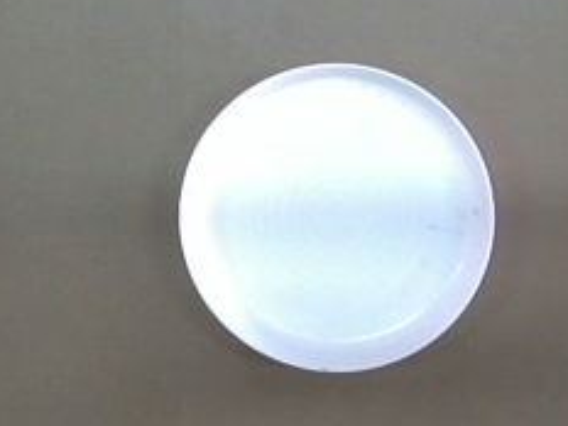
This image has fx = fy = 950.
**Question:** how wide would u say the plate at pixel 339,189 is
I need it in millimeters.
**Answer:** 185 millimeters

